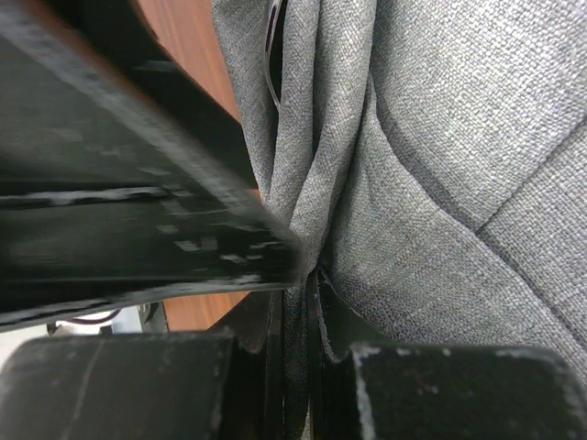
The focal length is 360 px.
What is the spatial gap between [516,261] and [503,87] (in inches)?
1.64

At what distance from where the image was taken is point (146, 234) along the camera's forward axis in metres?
0.073

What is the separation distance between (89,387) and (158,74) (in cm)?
14.1

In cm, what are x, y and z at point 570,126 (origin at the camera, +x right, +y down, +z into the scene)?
(5.6, -2.1, 7.4)

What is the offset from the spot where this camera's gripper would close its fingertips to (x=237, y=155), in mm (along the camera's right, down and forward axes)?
(-26, -49, 8)

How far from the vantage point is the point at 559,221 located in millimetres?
79

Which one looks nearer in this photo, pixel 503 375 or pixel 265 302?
pixel 503 375

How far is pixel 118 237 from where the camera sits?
2.86 inches

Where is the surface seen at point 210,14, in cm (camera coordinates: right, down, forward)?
(-5.6, -13.2, 22.2)

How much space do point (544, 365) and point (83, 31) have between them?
0.171 meters

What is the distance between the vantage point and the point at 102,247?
7.3 centimetres

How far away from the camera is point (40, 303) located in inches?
2.78

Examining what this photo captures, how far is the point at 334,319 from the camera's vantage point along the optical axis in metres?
0.086

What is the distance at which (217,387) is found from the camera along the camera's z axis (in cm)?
3.3

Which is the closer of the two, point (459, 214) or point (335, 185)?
point (459, 214)

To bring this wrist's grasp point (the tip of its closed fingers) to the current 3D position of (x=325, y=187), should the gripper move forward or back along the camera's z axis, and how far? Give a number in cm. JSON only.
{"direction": "back", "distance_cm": 3.3}

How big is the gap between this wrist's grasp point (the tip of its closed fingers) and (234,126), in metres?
0.067

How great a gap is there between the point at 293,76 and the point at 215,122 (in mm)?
54

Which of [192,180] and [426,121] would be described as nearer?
[192,180]

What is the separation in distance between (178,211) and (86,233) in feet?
0.060

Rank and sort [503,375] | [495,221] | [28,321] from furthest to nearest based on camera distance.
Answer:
1. [495,221]
2. [28,321]
3. [503,375]

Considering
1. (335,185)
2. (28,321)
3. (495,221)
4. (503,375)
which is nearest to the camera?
(503,375)

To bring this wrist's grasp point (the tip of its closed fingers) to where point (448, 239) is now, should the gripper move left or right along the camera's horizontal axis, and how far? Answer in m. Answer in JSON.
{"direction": "right", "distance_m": 0.041}

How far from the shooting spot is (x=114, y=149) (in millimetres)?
66

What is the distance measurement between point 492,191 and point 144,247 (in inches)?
3.21

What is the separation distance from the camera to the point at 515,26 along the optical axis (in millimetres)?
80

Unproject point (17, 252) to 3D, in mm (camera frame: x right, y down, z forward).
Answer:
(-56, 5, 70)
